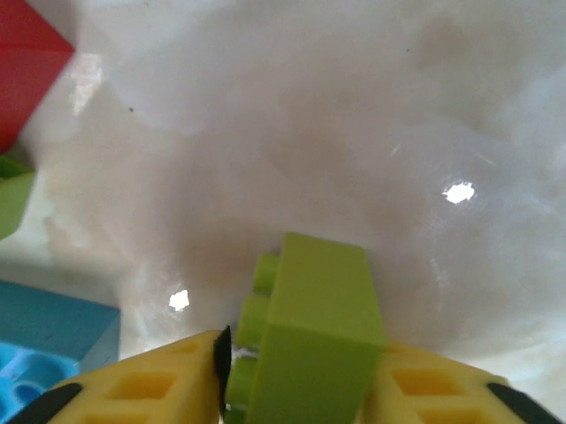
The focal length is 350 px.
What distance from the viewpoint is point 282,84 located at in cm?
6.9

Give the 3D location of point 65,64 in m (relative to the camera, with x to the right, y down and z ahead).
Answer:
(-0.045, -0.031, 0.071)

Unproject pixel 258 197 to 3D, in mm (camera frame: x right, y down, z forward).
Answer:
(-6, -4, 79)

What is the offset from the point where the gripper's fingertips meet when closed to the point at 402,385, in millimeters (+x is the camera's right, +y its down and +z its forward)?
(24, -1, -23)

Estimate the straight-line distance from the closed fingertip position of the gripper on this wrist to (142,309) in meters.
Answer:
0.040

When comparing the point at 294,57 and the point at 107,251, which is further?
the point at 107,251

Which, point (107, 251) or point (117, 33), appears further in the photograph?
point (107, 251)

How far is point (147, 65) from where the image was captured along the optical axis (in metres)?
0.070

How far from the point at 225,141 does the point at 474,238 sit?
0.194ft

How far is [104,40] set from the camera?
6.8 cm

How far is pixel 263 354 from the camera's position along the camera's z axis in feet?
0.199

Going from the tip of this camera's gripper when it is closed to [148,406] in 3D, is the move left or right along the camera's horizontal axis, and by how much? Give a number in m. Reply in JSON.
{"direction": "left", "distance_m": 0.023}

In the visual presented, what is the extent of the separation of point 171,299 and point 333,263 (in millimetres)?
46

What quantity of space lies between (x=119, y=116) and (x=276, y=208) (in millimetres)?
39

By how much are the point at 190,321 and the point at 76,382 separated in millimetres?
34

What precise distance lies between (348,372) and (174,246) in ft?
0.163

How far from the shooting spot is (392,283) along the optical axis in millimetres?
84

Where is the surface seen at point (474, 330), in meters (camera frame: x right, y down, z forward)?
(0.048, 0.029, 0.087)

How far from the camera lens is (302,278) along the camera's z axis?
6.8 centimetres

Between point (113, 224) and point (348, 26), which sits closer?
point (348, 26)

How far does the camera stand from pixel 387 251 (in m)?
0.081

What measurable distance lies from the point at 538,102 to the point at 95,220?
0.099 m

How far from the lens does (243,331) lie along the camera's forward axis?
6.8 cm

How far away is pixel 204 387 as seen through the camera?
6.8 cm
